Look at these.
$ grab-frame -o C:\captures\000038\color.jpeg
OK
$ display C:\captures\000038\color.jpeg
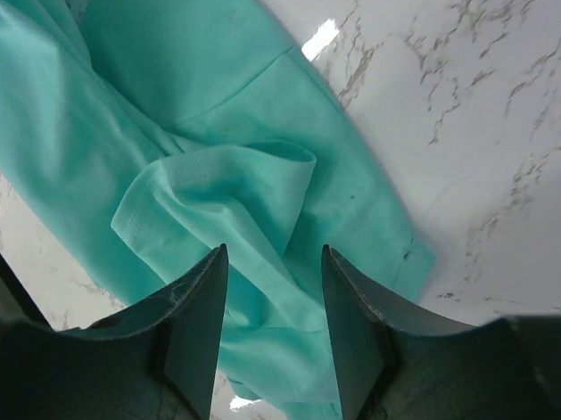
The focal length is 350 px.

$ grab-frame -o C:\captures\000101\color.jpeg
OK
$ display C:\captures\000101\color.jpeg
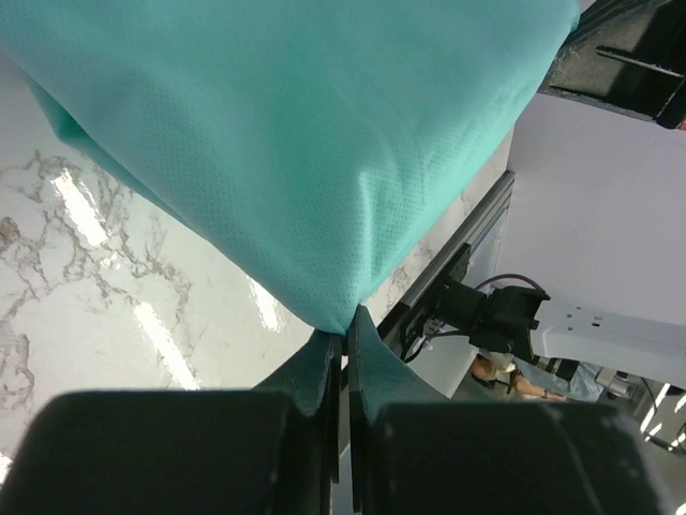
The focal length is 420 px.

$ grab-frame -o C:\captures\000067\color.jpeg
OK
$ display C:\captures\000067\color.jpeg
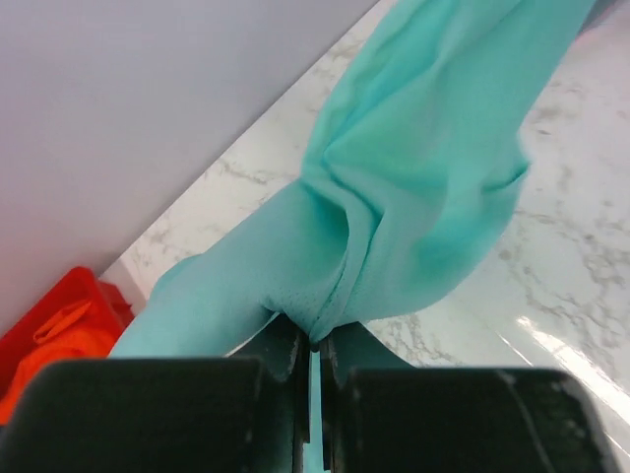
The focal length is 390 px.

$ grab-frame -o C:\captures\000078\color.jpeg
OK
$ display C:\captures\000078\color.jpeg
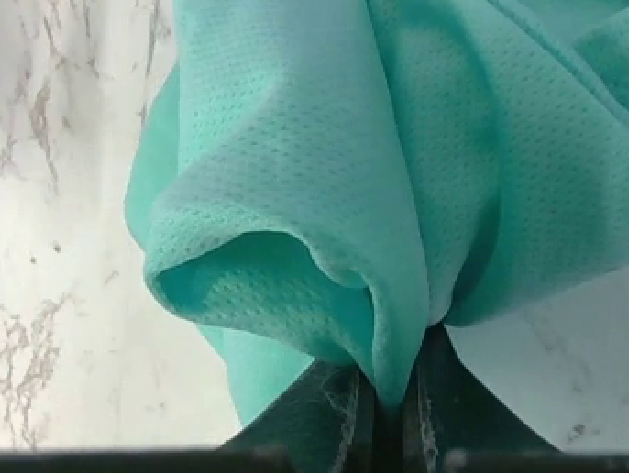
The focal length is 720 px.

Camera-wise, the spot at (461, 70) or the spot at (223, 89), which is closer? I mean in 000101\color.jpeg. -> the spot at (223, 89)
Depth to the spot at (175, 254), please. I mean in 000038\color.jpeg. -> 21.3 cm
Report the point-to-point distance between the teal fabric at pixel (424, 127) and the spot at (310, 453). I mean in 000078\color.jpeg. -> 7.3 cm
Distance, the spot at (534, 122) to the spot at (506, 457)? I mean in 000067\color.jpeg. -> 58.2 cm
